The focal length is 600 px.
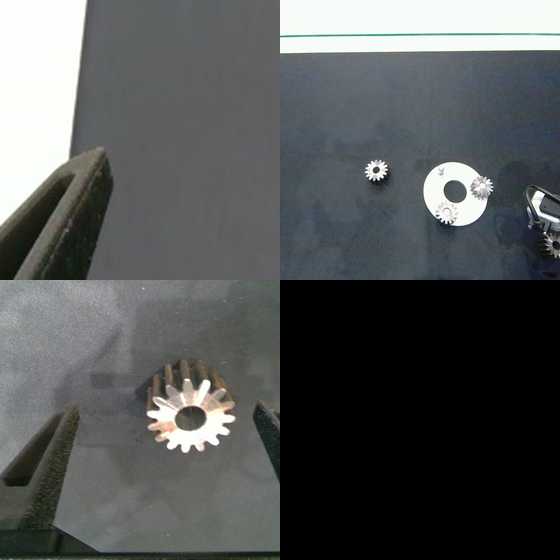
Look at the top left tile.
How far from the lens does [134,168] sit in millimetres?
466

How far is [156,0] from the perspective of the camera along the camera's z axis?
487mm

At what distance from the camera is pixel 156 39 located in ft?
1.573

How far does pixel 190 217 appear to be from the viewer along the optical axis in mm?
439

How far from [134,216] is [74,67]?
0.428 feet

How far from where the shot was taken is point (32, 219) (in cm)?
10.5

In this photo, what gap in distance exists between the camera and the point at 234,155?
0.433 metres

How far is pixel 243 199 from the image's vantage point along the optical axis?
0.424 meters

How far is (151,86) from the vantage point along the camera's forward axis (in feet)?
1.554

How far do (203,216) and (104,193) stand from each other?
1.033 feet

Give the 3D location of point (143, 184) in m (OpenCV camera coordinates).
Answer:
(0.004, 0.033, 0.460)

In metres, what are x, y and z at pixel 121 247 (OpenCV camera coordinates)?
(-0.012, 0.080, 0.458)

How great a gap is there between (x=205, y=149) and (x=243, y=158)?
0.101ft

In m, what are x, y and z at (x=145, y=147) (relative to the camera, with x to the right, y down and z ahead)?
(0.006, 0.006, 0.465)

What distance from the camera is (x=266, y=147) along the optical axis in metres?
0.424
